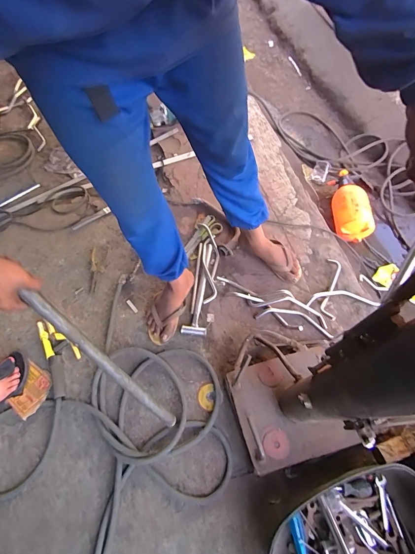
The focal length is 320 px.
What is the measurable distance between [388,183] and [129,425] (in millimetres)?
1314

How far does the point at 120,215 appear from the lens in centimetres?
64.3

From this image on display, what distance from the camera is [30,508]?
0.749m

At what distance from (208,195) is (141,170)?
2.154ft

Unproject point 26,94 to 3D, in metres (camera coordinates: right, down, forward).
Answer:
(-0.832, -0.839, 1.453)

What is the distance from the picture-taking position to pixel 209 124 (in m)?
0.581

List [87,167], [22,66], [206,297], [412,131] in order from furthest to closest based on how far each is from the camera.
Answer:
[206,297]
[87,167]
[22,66]
[412,131]

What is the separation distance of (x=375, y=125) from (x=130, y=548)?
1772 millimetres

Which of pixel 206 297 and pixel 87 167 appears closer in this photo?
pixel 87 167

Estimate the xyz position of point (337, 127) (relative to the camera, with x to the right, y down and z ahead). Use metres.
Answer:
(0.626, -0.719, 1.521)

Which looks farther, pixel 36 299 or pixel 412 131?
pixel 36 299

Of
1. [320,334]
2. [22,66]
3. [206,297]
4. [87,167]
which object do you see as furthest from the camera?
[206,297]

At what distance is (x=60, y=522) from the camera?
727mm

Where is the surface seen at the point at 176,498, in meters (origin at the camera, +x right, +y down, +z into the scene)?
(-0.074, 0.521, 0.741)

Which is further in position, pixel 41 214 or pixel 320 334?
pixel 41 214

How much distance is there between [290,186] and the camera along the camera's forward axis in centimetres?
120.6

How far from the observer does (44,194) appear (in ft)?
4.090

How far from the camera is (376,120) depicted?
57.40 inches

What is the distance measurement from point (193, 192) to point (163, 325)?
55.5 cm

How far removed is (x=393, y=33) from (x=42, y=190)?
4.142 ft

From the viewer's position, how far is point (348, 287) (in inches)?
39.42

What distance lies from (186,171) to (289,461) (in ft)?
3.423

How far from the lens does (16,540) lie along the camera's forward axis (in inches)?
28.10
